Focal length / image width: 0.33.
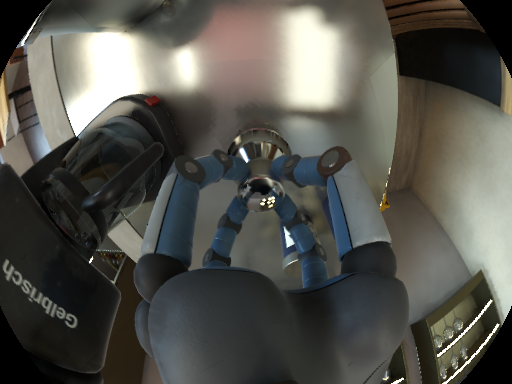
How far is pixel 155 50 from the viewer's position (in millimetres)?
143

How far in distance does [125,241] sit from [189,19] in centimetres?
56.8

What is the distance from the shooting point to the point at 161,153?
152mm

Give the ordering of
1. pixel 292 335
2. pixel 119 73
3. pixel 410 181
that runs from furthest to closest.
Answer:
pixel 410 181 → pixel 119 73 → pixel 292 335

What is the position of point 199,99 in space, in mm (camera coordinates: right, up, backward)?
(-76, 124, -194)

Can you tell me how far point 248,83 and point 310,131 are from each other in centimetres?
10.8

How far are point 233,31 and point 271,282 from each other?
0.244 m

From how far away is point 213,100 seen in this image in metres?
0.196

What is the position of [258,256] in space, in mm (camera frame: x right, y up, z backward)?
(6, -164, -409)

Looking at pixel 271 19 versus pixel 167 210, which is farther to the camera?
pixel 271 19

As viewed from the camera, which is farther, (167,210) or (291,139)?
(291,139)

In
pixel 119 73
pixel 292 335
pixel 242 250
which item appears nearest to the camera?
pixel 292 335

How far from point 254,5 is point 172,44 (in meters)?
0.117

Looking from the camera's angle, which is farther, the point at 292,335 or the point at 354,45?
the point at 354,45

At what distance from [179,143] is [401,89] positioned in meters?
1.608

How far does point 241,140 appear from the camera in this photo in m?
0.186

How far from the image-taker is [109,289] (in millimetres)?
82

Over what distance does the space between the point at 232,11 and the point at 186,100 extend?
0.139 m

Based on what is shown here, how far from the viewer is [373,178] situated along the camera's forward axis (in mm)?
268

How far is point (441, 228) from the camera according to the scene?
86.3cm

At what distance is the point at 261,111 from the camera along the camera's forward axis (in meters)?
0.207

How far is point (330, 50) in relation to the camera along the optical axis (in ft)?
0.491

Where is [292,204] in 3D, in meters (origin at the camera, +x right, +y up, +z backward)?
(0.038, -0.013, -0.171)
